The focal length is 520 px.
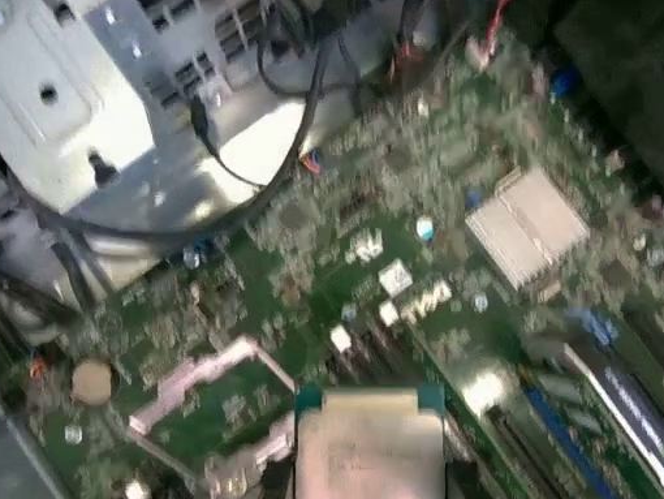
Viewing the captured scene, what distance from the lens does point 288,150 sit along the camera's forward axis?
9.81 inches

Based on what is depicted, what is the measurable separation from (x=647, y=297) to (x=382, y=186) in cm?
13.9

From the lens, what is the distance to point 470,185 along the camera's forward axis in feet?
0.83

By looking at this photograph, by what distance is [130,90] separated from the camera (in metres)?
0.17

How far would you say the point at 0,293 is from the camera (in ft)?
0.87

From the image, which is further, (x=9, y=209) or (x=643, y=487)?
(x=9, y=209)

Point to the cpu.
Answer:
[369,480]

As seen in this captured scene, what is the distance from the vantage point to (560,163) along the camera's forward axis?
0.25m

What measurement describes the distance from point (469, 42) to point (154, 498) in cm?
26.2

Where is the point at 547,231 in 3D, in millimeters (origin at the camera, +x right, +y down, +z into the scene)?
(101, -8, 241)

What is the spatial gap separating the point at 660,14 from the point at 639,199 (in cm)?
9.7

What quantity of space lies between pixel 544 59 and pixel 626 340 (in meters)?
0.14

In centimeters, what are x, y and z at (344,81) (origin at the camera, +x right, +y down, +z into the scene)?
(0.6, -8.2, 25.9)

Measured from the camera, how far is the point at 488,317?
9.68 inches

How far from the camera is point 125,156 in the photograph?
0.567 feet

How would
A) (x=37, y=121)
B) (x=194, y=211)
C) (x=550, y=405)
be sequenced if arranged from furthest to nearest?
(x=194, y=211), (x=550, y=405), (x=37, y=121)

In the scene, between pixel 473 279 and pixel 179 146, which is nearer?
pixel 473 279

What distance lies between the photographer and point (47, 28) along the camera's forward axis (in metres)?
0.18
